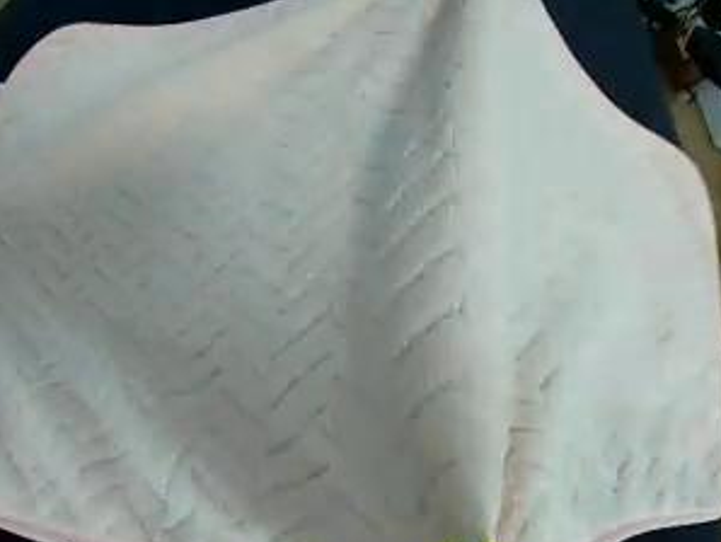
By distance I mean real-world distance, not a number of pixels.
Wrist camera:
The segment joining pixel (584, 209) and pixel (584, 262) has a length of forty-six millimetres.
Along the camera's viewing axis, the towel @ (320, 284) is two hundred forty-two millimetres out.
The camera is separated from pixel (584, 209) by three hundred forty-five millimetres.
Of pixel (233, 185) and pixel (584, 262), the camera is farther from pixel (584, 262).
